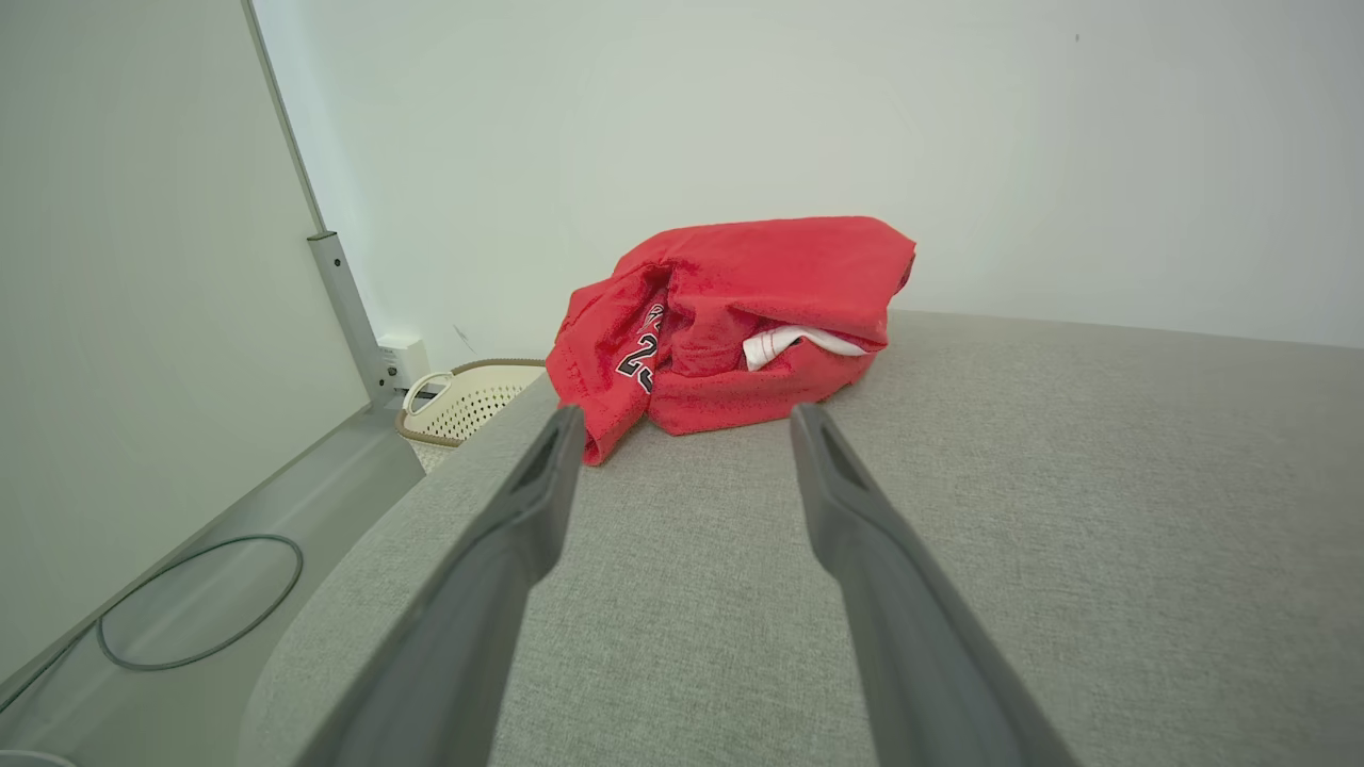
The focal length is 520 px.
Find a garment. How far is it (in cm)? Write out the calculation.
Position in the image: (747, 319)
Edge pixels: (547, 370), (909, 276)
Size in the image = √((909 - 547)² + (370 - 276)²) = 374 px
Actual size ≈ 21.4 cm
Depth = focal length · actual size / size in the image = 520 · 21.4 / 374 = 29.8 cm
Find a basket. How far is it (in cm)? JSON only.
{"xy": [468, 400], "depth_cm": 84.9}
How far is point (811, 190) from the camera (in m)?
0.611
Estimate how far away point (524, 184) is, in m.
0.721
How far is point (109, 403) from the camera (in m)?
0.539
